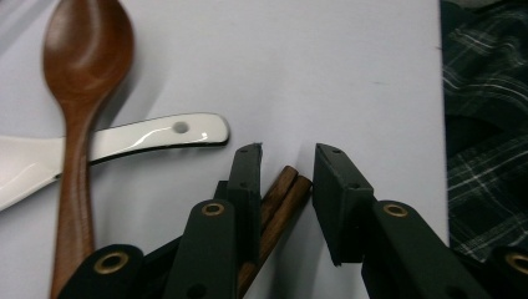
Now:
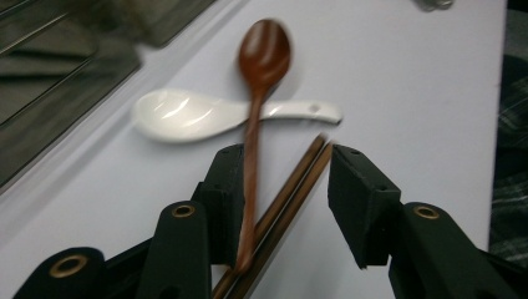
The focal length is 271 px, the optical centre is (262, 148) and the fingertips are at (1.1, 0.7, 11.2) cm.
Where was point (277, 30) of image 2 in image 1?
[101, 4]
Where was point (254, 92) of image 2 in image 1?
[70, 119]
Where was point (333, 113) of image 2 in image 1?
[213, 130]
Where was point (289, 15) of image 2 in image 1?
out of view
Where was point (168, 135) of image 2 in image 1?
out of view
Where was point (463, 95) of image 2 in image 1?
[398, 68]
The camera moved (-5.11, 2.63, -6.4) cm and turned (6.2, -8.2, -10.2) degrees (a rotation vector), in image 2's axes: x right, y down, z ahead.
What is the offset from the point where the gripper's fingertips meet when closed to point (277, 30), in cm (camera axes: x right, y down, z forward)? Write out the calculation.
Same point in image 1: (101, 4)
Lens distortion: small
Corrected for the turn = (101, 4) rotated by (-6.2, 8.2, 10.2) degrees = (178, 27)
Parallax in x = 178 - 277 = -99 px
Pixels from centre = 178 - 262 = -84 px
Depth = (focal length × move right - pixels from centre × move ahead) / parallax = (271 × (-5.11) - (-84) × (-6.4)) / (-99) = (-1384.81 - 537.6) / (-99) = -1922.41 / (-99) = 19.4 cm
Right of the camera = (x - centre x) × depth / focal length = (277 - 262) × 19.4 / 271 = 1.1 cm
Down from the camera = (y - centre y) × depth / focal length = (30 - 148) × 19.4 / 271 = -8.4 cm
From the fingertips = (right, down, depth) - fingertips = (1.1, -8.4, 19.4) - (1.1, 0.7, 11.2) = (0.0, -9.1, 8.2) cm
If I closed now, would that point be between the fingertips? no
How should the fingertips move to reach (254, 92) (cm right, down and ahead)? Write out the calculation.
Same point in image 1: (70, 119)
Lens distortion: small
Corrected for the turn = (70, 119) rotated by (-6.2, 8.2, 10.2) degrees = (129, 122)
Parallax in x = 129 - 254 = -125 px
Pixels from centre = 129 - 262 = -133 px
Depth = (focal length × move right - pixels from centre × move ahead) / parallax = (271 × (-5.11) - (-133) × (-6.4)) / (-125) = (-1384.81 - 851.2) / (-125) = -2236.01 / (-125) = 17.9 cm
Right of the camera = (x - centre x) × depth / focal length = (254 - 262) × 17.9 / 271 = -0.5 cm
Down from the camera = (y - centre y) × depth / focal length = (92 - 148) × 17.9 / 271 = -3.7 cm
From the fingertips = (right, down, depth) - fingertips = (-0.5, -3.7, 17.9) - (1.1, 0.7, 11.2) = (-1.6, -4.4, 6.7) cm
If I closed now, would that point be between the fingertips? no
